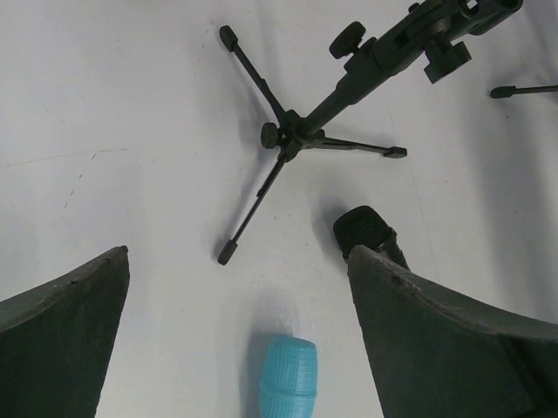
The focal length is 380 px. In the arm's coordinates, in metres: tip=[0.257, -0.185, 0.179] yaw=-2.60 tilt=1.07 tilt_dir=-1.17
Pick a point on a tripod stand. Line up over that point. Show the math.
Tripod stand: pixel (438, 21)
Where the gripper would land: (190, 268)
Gap right in the image ≈ 0.088 m
Gap up in the image ≈ 0.105 m
Image right, in the arm's axes = (cos(yaw), sin(yaw)) = (cos(-2.60), sin(-2.60)) = (-0.857, -0.516)
Image up, in the arm's axes = (-sin(yaw), cos(yaw)) = (0.516, -0.857)
Move = gap right × image right + gap up × image up = 0.088 × (-0.857, -0.516) + 0.105 × (0.516, -0.857) = (-0.021, -0.135) m
Target = tip + move = (0.257, -0.185) + (-0.021, -0.135) = (0.236, -0.320) m
Distance to move = √((-0.021)² + (-0.135)²) = 0.137 m
Lined up to begin with (within 0.02 m)? 0.137 ≥ 0.02, so no
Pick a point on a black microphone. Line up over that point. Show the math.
Black microphone: pixel (361, 228)
Where the gripper would land: (190, 268)
Gap right in the image ≈ 0.137 m
Gap up in the image ≈ 0.032 m
Image right, in the arm's axes = (cos(yaw), sin(yaw)) = (cos(-2.60), sin(-2.60)) = (-0.857, -0.516)
Image up, in the arm's axes = (-sin(yaw), cos(yaw)) = (0.516, -0.857)
Move = gap right × image right + gap up × image up = 0.137 × (-0.857, -0.516) + 0.032 × (0.516, -0.857) = (-0.101, -0.098) m
Target = tip + move = (0.257, -0.185) + (-0.101, -0.098) = (0.156, -0.283) m
Distance to move = √((-0.101)² + (-0.098)²) = 0.141 m
Lined up to begin with (within 0.02 m)? 0.141 ≥ 0.02, so no
